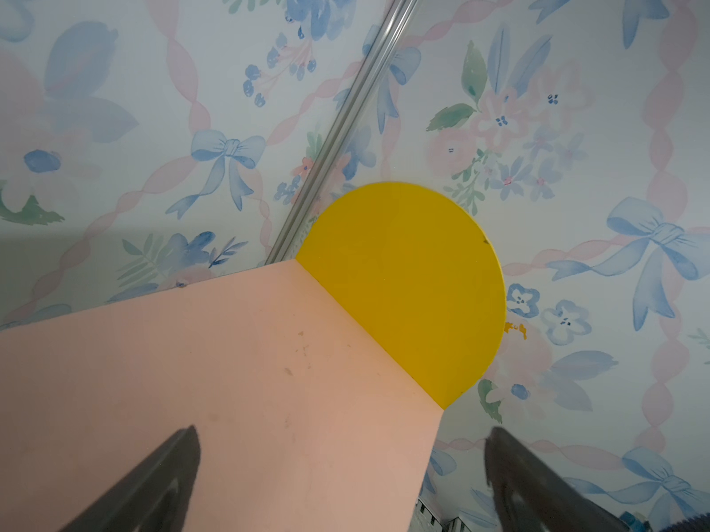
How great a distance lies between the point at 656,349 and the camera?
485 mm

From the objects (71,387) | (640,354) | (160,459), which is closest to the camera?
(160,459)

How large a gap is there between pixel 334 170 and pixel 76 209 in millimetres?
487

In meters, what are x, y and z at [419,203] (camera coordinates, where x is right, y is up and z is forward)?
(0.052, 0.048, 0.251)

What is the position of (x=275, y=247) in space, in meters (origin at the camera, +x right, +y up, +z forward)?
(-0.218, 0.046, 0.802)

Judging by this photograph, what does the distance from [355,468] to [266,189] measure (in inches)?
22.21

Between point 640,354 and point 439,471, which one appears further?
point 439,471

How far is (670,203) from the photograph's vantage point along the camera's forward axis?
454mm

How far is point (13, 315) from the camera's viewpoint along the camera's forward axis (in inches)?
15.48

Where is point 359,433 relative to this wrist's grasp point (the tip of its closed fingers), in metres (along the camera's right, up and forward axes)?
(0.008, -0.052, 0.104)

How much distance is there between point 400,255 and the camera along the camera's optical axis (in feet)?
0.869

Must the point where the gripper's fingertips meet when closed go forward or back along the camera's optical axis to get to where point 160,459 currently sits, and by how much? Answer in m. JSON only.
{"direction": "back", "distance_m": 0.019}

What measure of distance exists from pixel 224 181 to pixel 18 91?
27.7cm

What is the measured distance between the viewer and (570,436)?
560mm

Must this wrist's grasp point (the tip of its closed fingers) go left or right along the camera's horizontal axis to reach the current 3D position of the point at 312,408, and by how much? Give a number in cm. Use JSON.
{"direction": "left", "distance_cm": 2.3}

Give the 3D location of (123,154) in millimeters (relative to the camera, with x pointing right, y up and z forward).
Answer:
(-307, 137, 382)

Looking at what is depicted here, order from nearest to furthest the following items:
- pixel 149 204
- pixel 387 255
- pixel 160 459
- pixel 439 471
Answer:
pixel 160 459 → pixel 387 255 → pixel 149 204 → pixel 439 471

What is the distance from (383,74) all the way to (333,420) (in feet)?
2.112

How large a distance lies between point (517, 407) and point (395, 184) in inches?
21.59

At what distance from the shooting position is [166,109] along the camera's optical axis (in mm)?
390

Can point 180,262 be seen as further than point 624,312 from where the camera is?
Yes

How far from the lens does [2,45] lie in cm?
25.5

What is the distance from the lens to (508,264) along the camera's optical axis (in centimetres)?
56.6

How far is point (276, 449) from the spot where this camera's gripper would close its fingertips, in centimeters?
8.5

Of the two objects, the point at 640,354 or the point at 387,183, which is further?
the point at 640,354

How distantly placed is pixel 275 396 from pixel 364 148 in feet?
1.942

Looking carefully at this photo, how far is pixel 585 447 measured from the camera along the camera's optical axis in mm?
552
